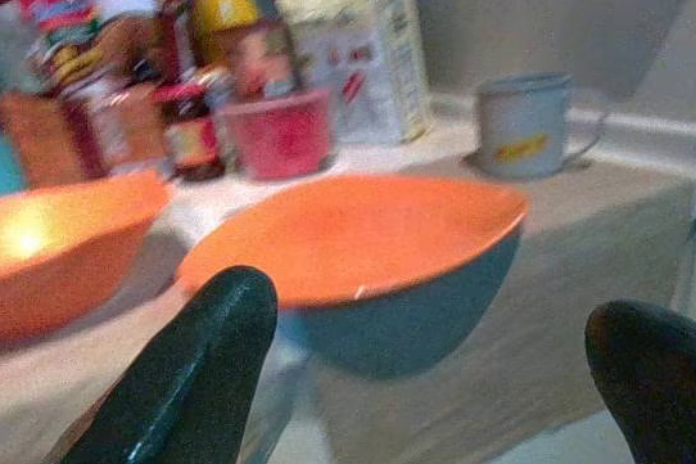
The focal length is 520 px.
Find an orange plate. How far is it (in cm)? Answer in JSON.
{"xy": [335, 240], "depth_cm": 38.3}
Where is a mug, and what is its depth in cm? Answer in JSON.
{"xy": [538, 108], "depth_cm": 42.5}
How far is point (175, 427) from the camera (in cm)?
6.3
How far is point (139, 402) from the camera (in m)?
0.06
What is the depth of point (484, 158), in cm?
47.0
